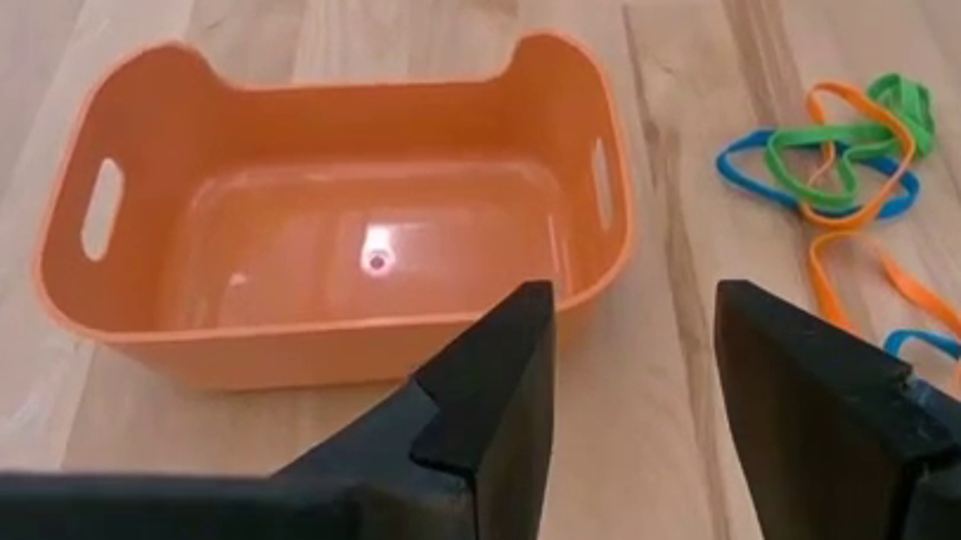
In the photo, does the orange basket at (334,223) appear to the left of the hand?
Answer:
yes
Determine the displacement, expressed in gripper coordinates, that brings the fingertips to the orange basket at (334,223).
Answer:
left 3.6 inches, down 1.8 inches, forward 6.0 inches
